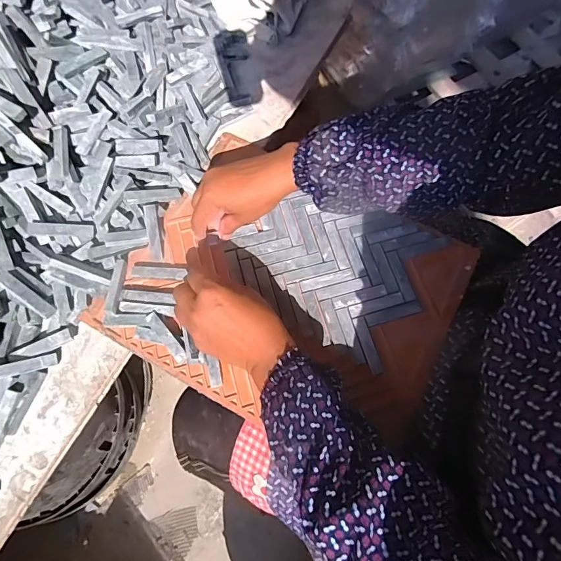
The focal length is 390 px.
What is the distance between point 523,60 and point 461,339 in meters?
1.13

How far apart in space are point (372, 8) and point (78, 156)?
2.472 ft

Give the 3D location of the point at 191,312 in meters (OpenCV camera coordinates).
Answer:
(-0.078, 0.029, 0.349)

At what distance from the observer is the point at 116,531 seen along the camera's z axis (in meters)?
0.75

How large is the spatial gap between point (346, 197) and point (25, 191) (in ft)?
1.13

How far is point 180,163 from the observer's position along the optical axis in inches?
18.47

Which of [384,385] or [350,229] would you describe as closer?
[384,385]

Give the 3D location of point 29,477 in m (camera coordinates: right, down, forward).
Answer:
(-0.240, 0.188, 0.379)

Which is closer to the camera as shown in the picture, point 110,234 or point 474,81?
point 110,234

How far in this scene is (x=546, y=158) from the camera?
30.2 centimetres

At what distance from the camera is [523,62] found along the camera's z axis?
1115 mm

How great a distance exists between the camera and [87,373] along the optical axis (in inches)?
16.48

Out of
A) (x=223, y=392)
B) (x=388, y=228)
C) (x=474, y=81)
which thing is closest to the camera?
(x=223, y=392)

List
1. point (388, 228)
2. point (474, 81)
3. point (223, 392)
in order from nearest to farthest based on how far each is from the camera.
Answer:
point (223, 392), point (388, 228), point (474, 81)

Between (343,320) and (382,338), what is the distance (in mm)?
47

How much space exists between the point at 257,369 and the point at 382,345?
0.15 meters

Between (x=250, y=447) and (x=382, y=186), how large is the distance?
1.028 ft

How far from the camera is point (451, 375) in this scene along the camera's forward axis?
374mm

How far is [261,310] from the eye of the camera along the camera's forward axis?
1.157 feet

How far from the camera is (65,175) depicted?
0.44m

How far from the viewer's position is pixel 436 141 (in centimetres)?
36.0

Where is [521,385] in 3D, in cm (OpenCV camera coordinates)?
(15.1, 6.5, 24.1)
